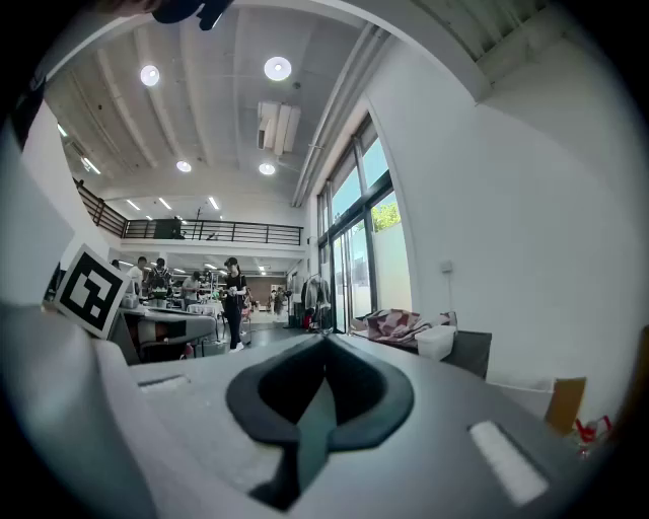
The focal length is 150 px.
Estimate depth: point (x=426, y=308).
approx. 116.4 centimetres

Hey, which is nearer the camera, point (x=447, y=247) or point (x=405, y=225)?
point (x=447, y=247)

Which one is closer up, point (x=433, y=222) or point (x=199, y=154)?
point (x=433, y=222)

